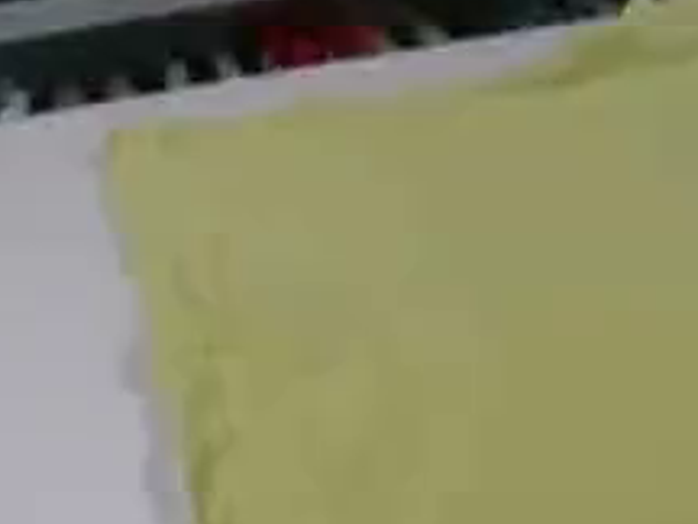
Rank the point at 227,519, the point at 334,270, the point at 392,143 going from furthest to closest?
the point at 392,143 → the point at 334,270 → the point at 227,519

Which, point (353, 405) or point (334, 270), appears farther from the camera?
point (334, 270)

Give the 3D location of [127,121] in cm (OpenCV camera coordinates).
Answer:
(-12.7, -7.9, 61.5)

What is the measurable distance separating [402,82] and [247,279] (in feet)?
0.86

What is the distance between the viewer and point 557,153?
1.603 feet

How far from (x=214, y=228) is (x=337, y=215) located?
0.05 metres

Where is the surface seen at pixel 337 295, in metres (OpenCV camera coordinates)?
(-0.005, 0.013, 0.394)

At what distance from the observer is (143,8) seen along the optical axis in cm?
131.0

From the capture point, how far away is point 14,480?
0.32m

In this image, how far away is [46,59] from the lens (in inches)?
59.33

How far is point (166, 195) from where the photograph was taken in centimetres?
48.4

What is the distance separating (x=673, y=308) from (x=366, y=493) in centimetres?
14.0

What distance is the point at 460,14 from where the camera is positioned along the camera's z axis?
5.060ft

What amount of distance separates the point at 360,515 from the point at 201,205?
0.736 feet

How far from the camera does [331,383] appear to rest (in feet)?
1.12

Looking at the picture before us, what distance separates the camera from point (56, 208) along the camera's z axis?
51.1cm

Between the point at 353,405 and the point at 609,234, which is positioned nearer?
the point at 353,405

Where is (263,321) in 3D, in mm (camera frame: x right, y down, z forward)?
(-31, 22, 380)

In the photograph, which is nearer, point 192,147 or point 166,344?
point 166,344

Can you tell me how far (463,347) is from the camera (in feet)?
1.16

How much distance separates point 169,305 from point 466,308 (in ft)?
0.36

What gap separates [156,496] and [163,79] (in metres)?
1.22

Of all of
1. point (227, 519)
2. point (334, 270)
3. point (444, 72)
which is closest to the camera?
point (227, 519)
